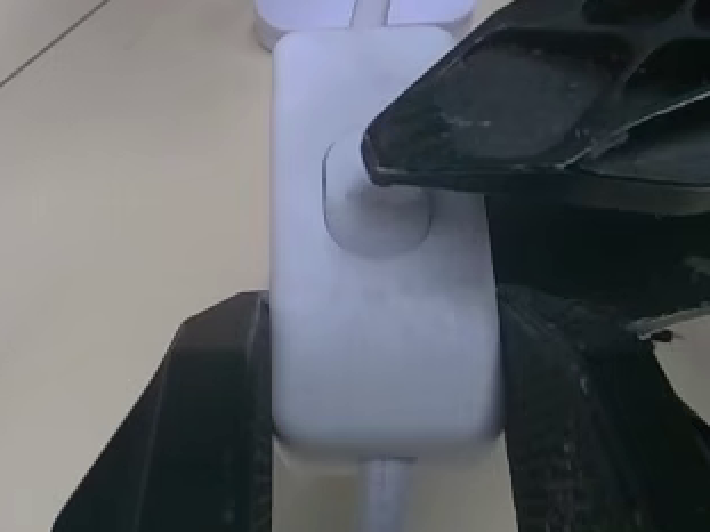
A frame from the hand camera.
### Find out if the surface at (471, 234) is farther than 3.7 cm from the camera
1: Yes
2: No
1

### Of the surface at (608, 188) and the surface at (181, 101), which one is farther from the camera?
1: the surface at (181, 101)
2: the surface at (608, 188)
1

### The surface at (457, 204) is how far from the surface at (608, 188) in centimeters?
1.5 cm

